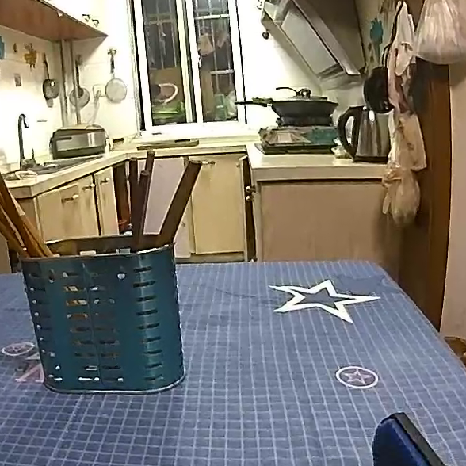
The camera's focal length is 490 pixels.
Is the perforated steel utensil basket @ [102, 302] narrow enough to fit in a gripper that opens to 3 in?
No.

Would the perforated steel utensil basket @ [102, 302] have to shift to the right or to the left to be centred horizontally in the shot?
Right.

